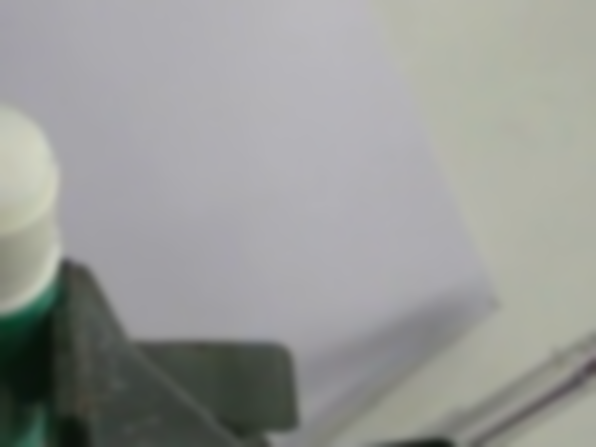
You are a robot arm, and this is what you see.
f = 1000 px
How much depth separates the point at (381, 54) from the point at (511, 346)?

About 15.1 centimeters

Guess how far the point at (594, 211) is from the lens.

About 111.5 centimeters

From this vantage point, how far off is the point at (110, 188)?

About 84.6 centimeters

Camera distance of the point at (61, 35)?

About 79.7 centimeters

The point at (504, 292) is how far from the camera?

About 108.8 centimeters

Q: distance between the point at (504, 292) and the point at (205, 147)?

About 37.1 centimeters

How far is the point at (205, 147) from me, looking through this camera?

About 88.1 centimeters

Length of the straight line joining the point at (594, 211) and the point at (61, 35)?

About 59.0 centimeters

